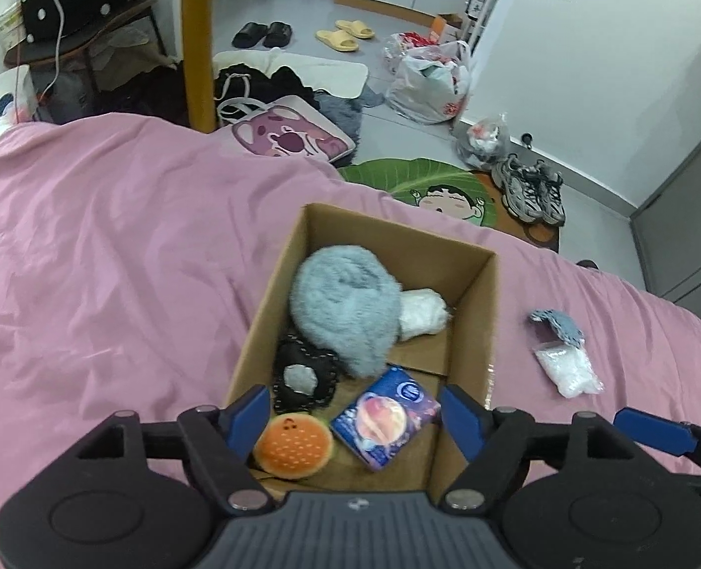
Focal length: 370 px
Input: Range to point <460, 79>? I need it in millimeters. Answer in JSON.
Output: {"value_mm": 1091}
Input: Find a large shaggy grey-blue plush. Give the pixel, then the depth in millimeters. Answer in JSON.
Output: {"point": [343, 308], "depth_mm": 254}
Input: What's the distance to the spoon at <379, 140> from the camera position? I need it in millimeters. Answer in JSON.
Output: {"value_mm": null}
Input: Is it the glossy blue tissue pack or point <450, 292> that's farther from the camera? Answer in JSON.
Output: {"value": "point <450, 292>"}
